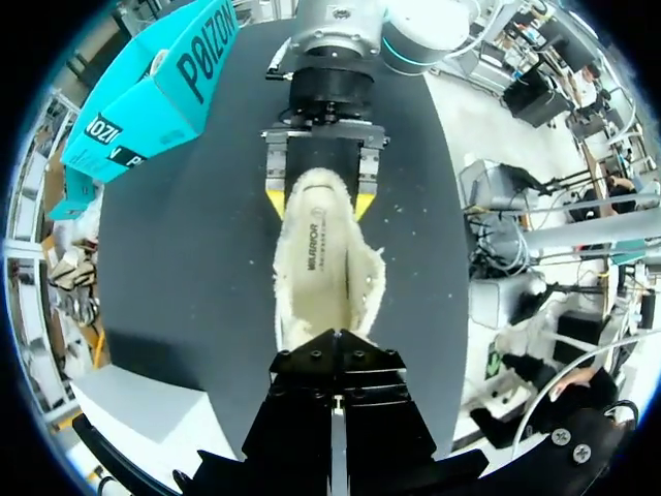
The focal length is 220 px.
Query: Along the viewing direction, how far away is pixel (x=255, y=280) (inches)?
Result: 10.1 in
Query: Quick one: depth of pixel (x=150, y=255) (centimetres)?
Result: 23.9 cm
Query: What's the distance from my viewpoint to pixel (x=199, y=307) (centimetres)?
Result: 24.6 cm
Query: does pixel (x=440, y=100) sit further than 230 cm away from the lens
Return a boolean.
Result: false
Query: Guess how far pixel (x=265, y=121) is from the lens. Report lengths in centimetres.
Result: 26.7 cm
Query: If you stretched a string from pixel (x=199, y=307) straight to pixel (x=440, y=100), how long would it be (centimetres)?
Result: 172.5 cm
